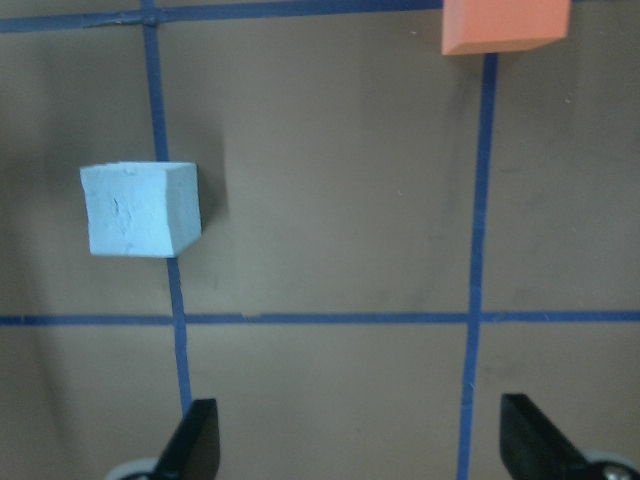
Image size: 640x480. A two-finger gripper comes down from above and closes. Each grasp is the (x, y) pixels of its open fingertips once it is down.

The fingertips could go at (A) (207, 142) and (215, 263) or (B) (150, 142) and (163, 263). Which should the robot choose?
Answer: B

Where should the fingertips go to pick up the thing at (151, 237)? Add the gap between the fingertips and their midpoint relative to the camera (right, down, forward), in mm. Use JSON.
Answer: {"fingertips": [[137, 142], [157, 262]], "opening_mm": 90, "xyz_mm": [-128, -26, 341]}

